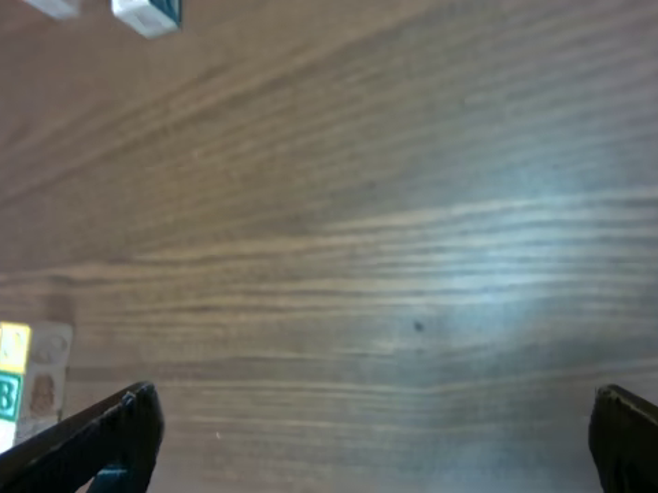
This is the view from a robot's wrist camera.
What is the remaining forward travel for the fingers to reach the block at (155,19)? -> 26.6 cm
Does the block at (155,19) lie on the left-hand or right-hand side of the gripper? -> Left
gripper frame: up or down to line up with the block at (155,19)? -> Up
